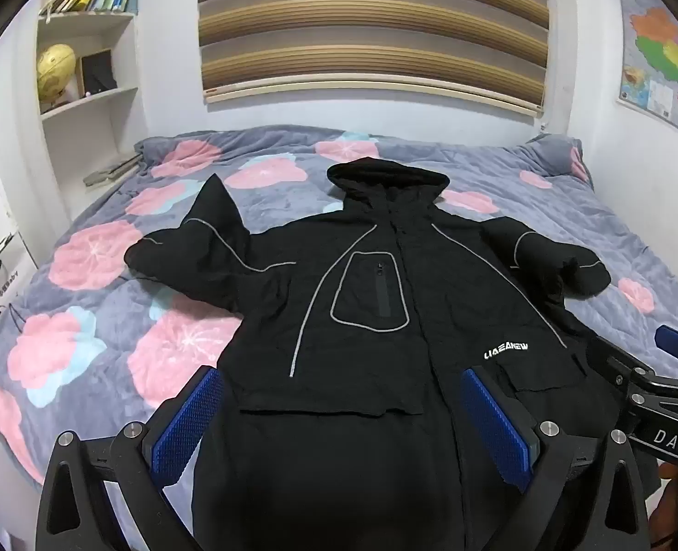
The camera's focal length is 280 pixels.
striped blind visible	YES
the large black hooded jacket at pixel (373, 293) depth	40.7 cm
